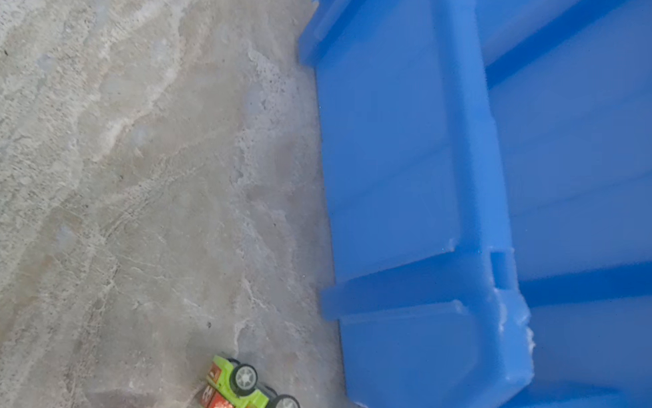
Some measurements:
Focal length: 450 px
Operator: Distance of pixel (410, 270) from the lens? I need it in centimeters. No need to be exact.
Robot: 17 centimeters
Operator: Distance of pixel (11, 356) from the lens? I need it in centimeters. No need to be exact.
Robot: 16 centimeters
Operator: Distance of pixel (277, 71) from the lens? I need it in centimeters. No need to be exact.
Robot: 26 centimeters
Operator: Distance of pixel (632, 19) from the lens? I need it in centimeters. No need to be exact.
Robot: 26 centimeters
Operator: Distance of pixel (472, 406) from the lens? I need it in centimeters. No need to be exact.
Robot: 15 centimeters
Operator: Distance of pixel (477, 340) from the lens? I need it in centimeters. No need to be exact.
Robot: 15 centimeters
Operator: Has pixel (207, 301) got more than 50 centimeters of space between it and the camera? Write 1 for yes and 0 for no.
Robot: 0
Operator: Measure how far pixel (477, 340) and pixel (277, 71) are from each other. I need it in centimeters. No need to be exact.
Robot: 17 centimeters
